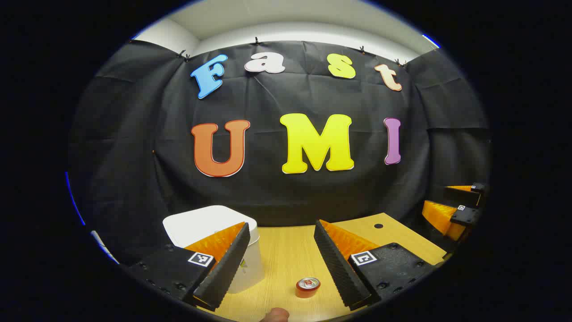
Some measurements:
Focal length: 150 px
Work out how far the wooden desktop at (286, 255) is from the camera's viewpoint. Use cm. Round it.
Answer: It's roughly 46 centimetres from the lens.
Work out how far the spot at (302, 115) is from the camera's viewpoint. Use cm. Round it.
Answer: It's roughly 60 centimetres from the lens.
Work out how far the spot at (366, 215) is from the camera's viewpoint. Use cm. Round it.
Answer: It's roughly 68 centimetres from the lens.
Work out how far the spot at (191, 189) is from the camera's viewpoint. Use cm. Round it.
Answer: It's roughly 61 centimetres from the lens.
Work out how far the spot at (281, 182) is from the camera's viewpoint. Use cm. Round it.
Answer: It's roughly 62 centimetres from the lens.
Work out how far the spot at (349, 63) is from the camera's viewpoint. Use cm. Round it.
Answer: It's roughly 60 centimetres from the lens.
